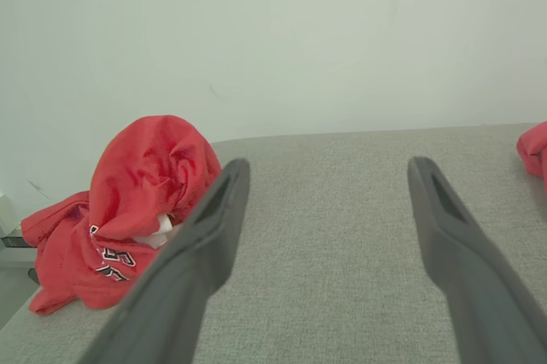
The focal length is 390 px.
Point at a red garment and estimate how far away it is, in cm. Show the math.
Position in the image: (156, 173)
Opposite edges: (41, 287), (204, 139)
Size in pixels = sqrt((204 - 41)^2 + (287 - 139)^2) = 220 px
Real size: about 18.5 cm
Depth = focal length * real size / size in pixels = 390 * 18.5 / 220 = 32.8 cm
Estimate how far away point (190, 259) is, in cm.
7.6
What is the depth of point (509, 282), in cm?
7.2
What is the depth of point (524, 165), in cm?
39.3
